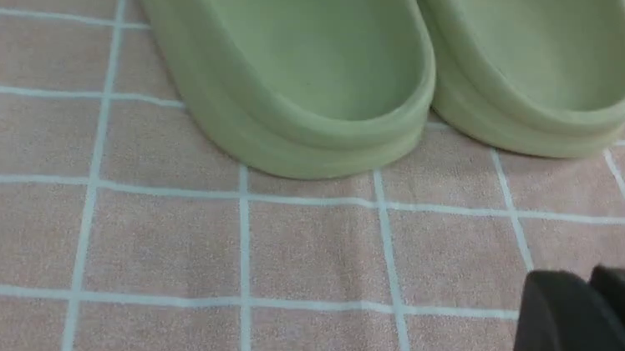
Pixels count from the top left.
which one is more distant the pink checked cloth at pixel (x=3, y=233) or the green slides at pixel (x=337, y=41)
The green slides.
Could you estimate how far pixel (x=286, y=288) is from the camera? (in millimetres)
235 millimeters.
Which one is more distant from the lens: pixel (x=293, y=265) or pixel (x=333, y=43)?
Pixel (x=333, y=43).
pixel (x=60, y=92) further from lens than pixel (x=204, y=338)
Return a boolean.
True
